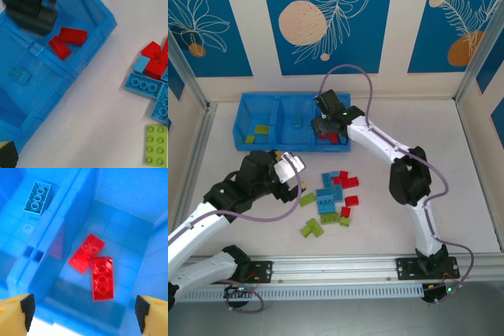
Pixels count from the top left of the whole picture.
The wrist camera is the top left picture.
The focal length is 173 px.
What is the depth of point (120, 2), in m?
0.43
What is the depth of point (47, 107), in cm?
34.7
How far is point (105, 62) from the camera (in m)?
0.38
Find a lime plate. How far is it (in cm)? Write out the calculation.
Pixel: (156, 145)
Endpoints: (155, 166), (156, 124)
Size in the image = sqrt((156 - 155)^2 + (166 - 124)^2) = 42 px
Real size ≈ 6.4 cm
Depth = focal length * real size / size in the image = 173 * 6.4 / 42 = 26.4 cm
